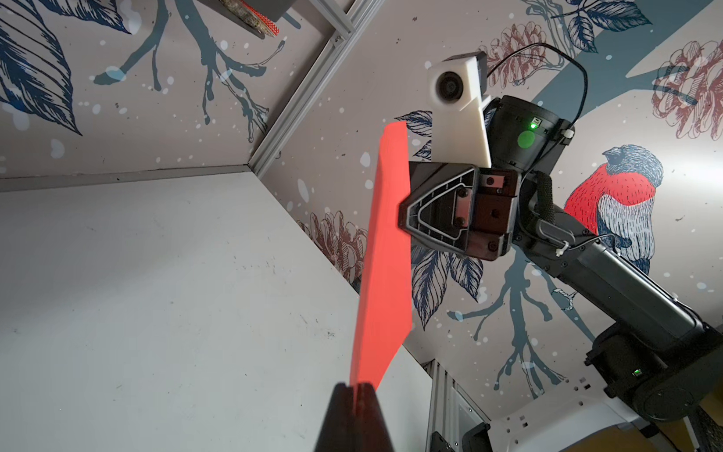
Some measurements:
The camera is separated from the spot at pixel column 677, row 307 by 308 mm.
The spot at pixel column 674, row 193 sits 605 mm from the camera.
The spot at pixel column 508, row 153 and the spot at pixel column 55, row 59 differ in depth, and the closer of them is the spot at pixel column 508, row 153.
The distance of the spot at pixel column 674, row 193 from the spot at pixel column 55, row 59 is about 1052 mm.
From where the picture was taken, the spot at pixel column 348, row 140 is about 787 mm away.
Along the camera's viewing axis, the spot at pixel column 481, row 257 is 211 mm out.
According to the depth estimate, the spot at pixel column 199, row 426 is 342 mm from the camera.
